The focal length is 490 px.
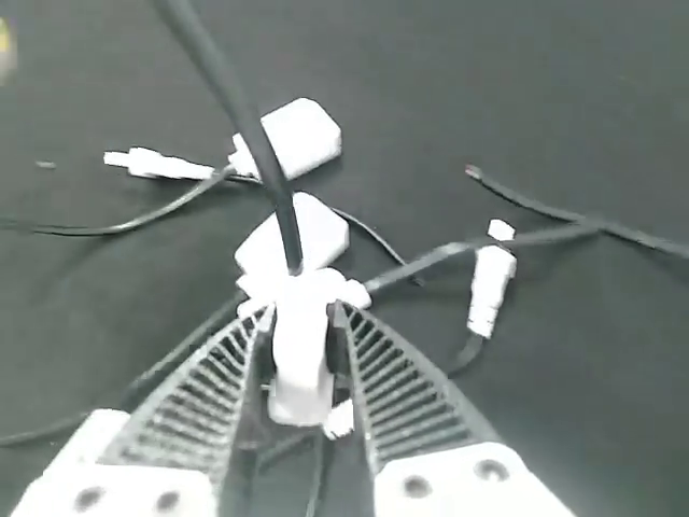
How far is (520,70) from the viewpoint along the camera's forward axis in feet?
1.00

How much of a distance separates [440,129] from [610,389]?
16.1cm

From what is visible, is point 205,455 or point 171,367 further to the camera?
point 171,367

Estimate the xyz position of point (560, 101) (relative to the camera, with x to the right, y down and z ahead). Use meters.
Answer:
(0.132, -0.088, 0.293)

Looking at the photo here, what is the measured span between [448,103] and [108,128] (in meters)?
0.20

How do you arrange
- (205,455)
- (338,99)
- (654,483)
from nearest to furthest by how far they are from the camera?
(205,455), (654,483), (338,99)

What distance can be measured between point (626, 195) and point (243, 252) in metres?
0.20

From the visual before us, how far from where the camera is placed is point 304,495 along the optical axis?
0.655 ft

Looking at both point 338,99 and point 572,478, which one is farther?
point 338,99

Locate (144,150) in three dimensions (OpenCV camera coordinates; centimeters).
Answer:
(-10.5, -5.4, 26.5)

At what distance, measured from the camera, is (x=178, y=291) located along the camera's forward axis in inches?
9.59

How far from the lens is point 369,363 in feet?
0.35

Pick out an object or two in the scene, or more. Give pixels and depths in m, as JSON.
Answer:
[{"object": "socket", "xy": [322, 235], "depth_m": 0.234}, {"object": "white plug", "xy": [298, 357], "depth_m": 0.119}]

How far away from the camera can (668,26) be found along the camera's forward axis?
0.32 metres

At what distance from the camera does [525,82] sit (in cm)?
30.2

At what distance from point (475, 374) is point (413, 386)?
13.4cm

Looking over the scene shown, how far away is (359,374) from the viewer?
103 millimetres

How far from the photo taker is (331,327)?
0.403ft
